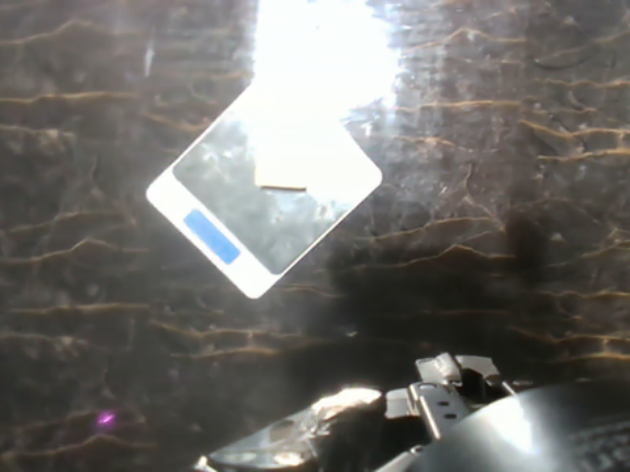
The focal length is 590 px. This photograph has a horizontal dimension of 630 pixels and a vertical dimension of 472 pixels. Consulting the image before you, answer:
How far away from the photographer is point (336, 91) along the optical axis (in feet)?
1.32

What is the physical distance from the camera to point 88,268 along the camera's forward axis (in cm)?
43.0

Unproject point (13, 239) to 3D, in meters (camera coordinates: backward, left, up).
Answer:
(-0.429, 0.209, -0.002)

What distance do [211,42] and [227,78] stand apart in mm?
25

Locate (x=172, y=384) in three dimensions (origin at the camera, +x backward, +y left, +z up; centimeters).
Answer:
(-44.2, 10.4, -10.9)

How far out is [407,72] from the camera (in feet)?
1.31

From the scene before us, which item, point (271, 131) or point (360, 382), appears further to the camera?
point (360, 382)

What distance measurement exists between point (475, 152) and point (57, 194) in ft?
0.95

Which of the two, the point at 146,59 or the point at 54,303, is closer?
the point at 146,59

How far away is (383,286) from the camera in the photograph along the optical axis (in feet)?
1.38

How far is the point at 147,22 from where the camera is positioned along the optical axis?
0.40 meters

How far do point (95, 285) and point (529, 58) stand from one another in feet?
1.11

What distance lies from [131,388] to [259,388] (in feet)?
0.30

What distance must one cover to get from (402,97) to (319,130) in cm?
6.1

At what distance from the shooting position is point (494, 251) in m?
0.41

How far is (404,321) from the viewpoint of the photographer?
42.4 cm

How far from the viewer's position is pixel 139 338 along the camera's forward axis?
1.434ft

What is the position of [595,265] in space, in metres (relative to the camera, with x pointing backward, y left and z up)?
(-0.412, -0.199, -0.021)

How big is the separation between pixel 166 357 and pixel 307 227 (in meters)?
0.14

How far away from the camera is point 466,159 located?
1.332ft

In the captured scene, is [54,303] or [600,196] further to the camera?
[54,303]
